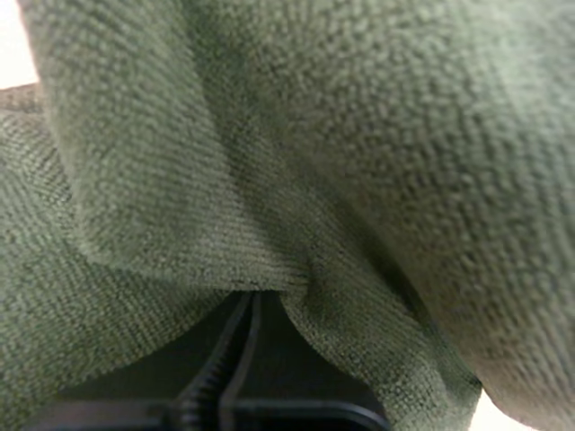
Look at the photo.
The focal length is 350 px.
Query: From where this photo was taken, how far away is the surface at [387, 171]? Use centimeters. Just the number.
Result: 7.9
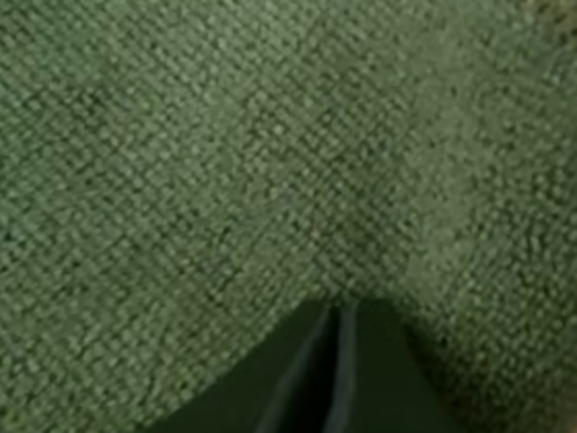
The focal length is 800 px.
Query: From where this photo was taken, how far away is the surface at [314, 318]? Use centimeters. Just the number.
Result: 10.9
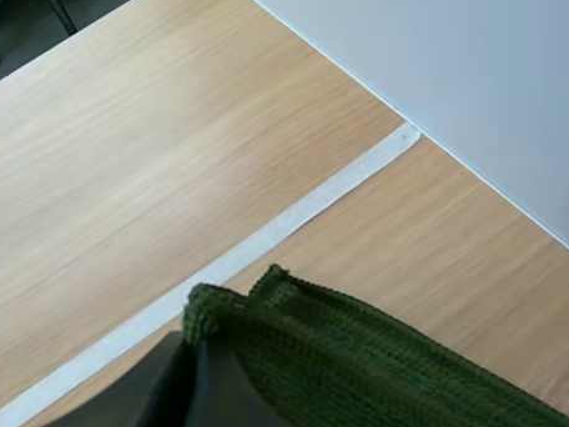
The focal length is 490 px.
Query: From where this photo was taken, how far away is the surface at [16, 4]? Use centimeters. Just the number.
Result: 181.6
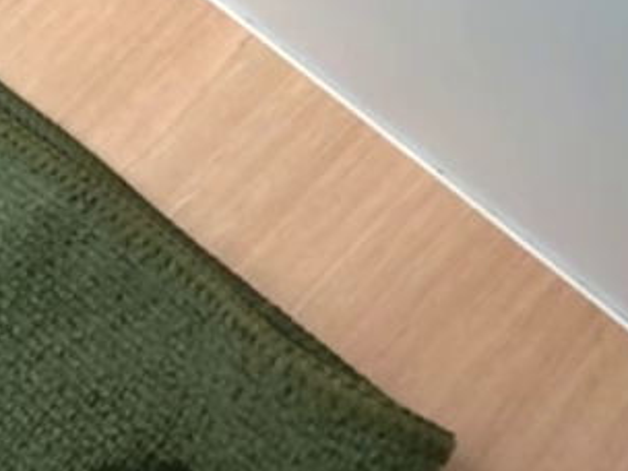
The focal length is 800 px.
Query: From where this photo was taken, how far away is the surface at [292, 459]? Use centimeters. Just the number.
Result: 11.7
